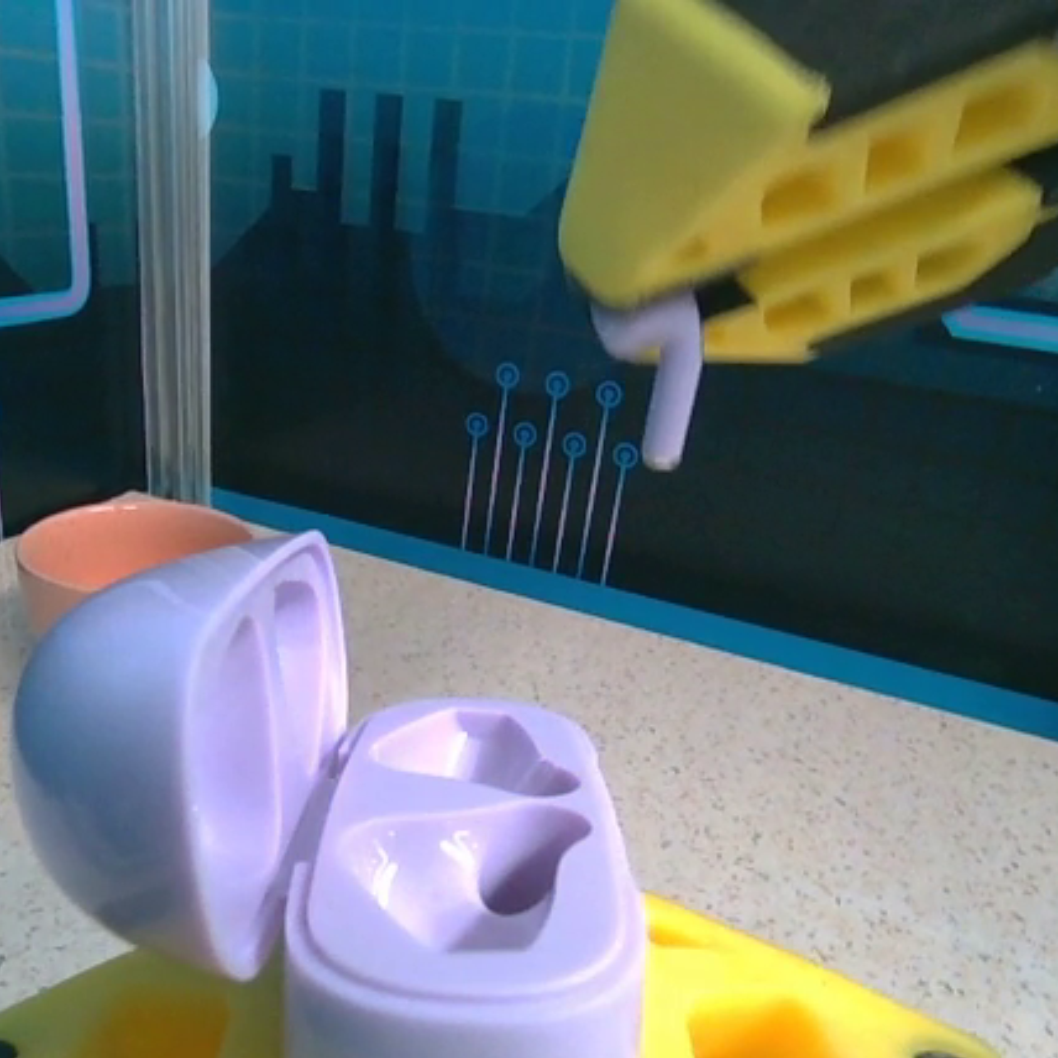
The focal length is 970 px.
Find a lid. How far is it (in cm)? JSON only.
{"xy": [181, 705], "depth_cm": 5.2}
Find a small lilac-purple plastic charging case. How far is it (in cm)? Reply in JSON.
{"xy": [428, 851], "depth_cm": 6.3}
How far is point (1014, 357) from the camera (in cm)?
54.5
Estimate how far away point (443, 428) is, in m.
0.710
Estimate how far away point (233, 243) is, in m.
0.725
